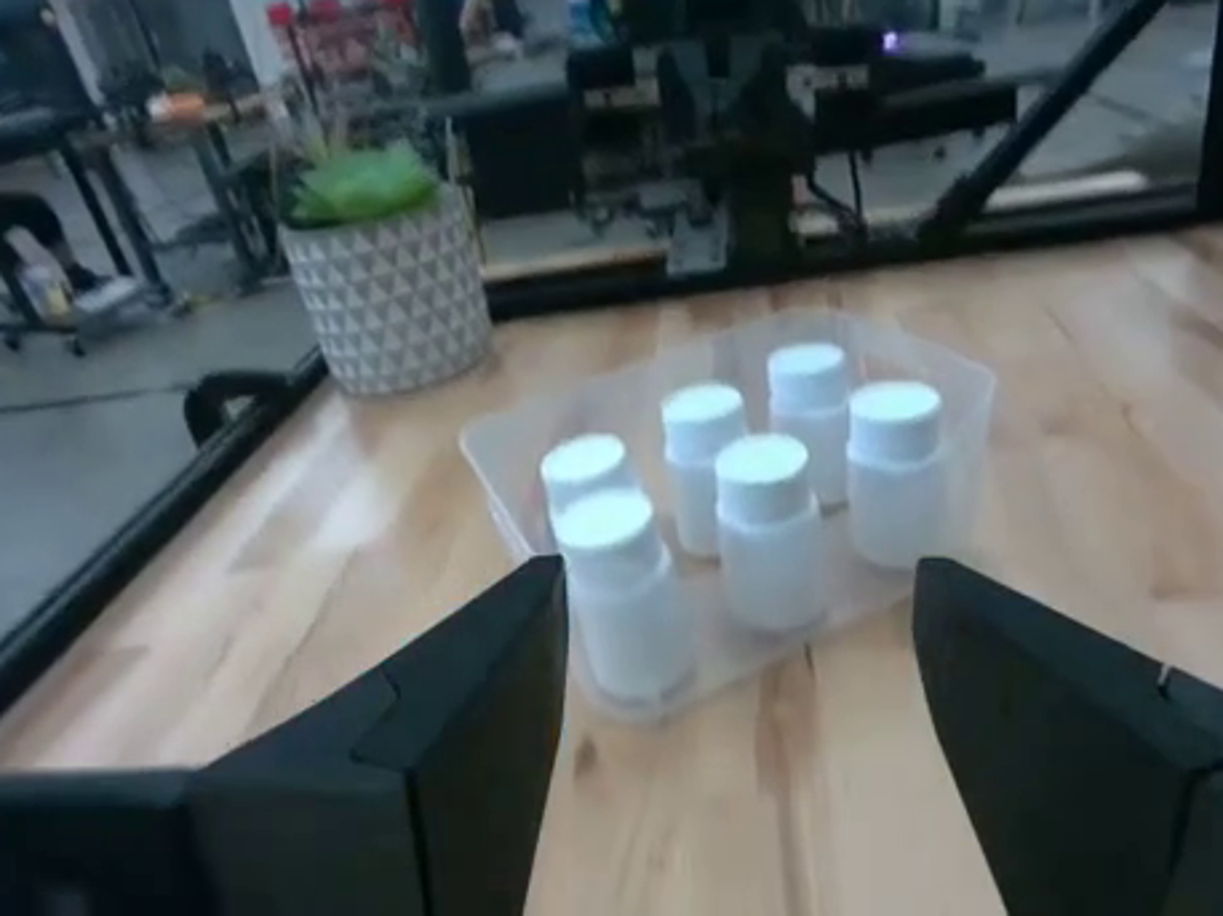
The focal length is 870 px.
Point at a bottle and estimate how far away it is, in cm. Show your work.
Location: (767, 500)
Edges: (762, 437), (778, 631)
Apparent span = √((778 − 762)² + (631 − 437)²) = 195 px
Real span ≈ 8.0 cm
Depth = focal length × real span ÷ apparent span = 870 × 8.0 ÷ 195 = 35.7 cm
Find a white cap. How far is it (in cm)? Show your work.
Location: (898, 407)
Edges: (850, 421), (941, 421)
Apparent span = 941 − 850 = 91 px
Real span ≈ 3.6 cm
Depth = focal length × real span ÷ apparent span = 870 × 3.6 ÷ 91 = 34.4 cm
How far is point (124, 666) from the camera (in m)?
0.43
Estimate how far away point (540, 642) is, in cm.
8.9
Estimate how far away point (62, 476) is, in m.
2.50
